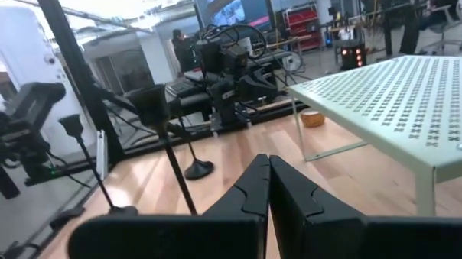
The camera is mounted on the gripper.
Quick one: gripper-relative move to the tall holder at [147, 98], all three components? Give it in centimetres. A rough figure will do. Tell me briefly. To get to the tall holder at [147, 98]: 8 centimetres left, 1 centimetre up and 8 centimetres forward.
